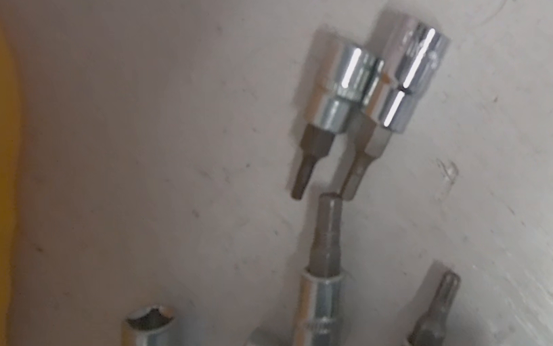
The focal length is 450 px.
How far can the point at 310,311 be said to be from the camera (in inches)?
3.94

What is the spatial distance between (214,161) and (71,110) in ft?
0.114

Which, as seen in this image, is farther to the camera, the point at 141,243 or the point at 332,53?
the point at 141,243

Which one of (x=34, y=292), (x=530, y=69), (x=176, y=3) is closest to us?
(x=530, y=69)

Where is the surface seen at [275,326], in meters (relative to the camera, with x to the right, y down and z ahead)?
(0.001, 0.032, 0.112)

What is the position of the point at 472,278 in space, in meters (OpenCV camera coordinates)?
(0.043, 0.022, 0.097)

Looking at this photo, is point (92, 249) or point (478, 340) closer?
point (478, 340)

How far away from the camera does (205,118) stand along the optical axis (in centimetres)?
11.0

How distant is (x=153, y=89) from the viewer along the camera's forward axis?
112 millimetres

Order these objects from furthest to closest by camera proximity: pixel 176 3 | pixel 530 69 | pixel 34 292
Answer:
pixel 34 292, pixel 176 3, pixel 530 69

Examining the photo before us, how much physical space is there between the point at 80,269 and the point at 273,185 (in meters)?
0.049

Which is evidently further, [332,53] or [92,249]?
[92,249]

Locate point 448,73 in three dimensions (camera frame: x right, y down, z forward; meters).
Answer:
(0.037, -0.020, 0.091)

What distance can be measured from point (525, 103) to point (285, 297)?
67 mm

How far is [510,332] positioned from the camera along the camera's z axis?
0.315 feet

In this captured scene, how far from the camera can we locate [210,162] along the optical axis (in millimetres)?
111

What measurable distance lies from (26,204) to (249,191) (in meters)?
0.053

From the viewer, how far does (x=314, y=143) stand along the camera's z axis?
96 mm

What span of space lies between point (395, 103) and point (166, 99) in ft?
0.173

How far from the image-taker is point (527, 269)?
0.303 ft

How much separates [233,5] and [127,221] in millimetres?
53

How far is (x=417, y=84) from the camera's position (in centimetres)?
8.7

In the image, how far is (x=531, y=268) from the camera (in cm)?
9.2
